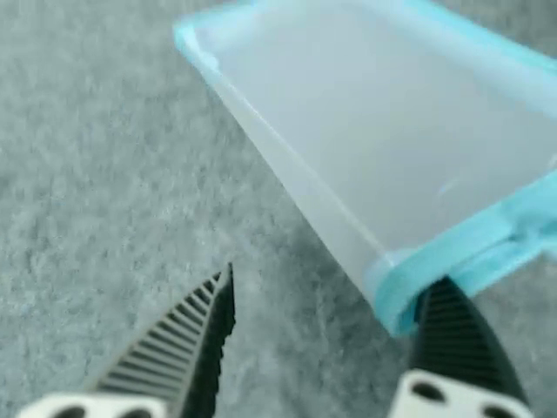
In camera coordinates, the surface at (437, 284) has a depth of 10.9 cm.
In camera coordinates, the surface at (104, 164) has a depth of 23.4 cm.
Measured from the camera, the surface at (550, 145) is 18.3 cm away.
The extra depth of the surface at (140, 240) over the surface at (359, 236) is 3.6 cm.
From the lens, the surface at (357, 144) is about 19.8 cm away.
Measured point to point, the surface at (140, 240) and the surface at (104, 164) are 5.7 cm apart.
